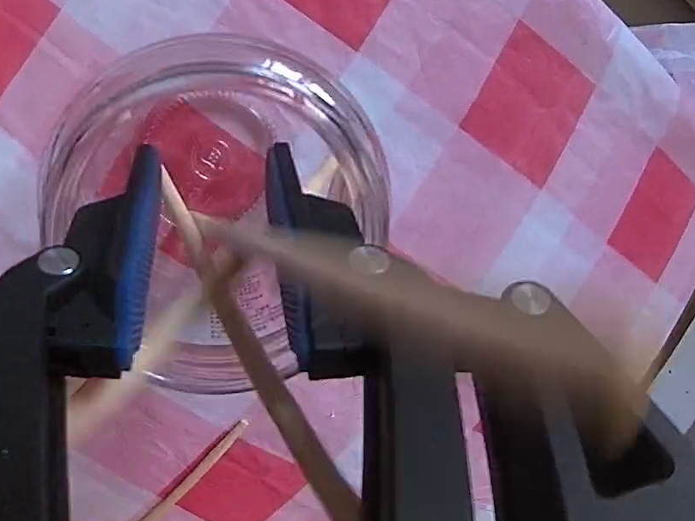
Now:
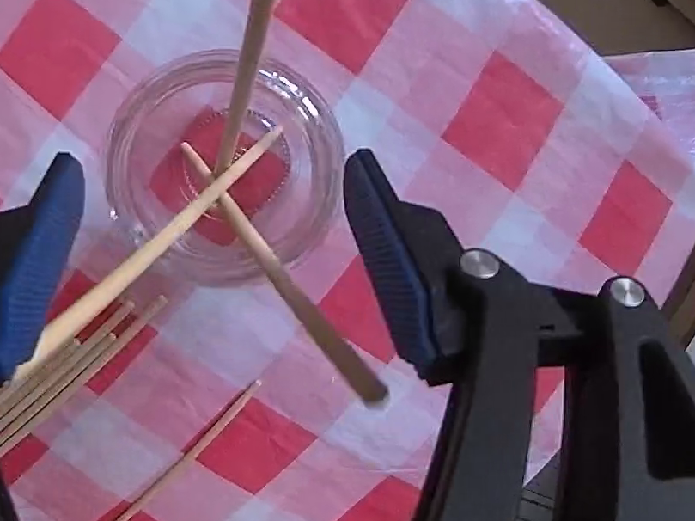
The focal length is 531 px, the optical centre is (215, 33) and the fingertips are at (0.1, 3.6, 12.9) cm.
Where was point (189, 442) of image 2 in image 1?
[167, 487]
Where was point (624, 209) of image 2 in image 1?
[655, 201]
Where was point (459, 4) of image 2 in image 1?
out of view
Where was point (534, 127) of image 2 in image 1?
[564, 111]
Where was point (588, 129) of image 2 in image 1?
[621, 112]
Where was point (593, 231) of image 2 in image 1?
[623, 229]
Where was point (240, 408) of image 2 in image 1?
[225, 450]
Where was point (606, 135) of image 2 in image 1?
[638, 118]
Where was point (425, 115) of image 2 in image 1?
[440, 99]
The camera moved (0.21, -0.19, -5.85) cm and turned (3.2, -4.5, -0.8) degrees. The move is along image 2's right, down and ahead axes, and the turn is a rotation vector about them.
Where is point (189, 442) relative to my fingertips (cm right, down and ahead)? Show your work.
Match in image 1: (167, 487)
Lens distortion: too large to triangulate
Estimated depth ≈ 23.1 cm
Right of the camera ≈ -1.5 cm
Down from the camera ≈ 22.9 cm
Offset = (right, down, depth) - fingertips = (-1.5, 22.9, 23.1) - (0.1, 3.6, 12.9) = (-1.6, 19.3, 10.2) cm
Is that point where the fingertips would close? no
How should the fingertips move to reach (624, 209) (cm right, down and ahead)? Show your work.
Match in image 1: (655, 201)
Lens distortion: too large to triangulate
Estimated depth ≈ 22.7 cm
Right of the camera ≈ 23.8 cm
Down from the camera ≈ 10.2 cm
Offset = (right, down, depth) - fingertips = (23.8, 10.2, 22.7) - (0.1, 3.6, 12.9) = (23.7, 6.6, 9.8) cm
Is that point where the fingertips would close? no
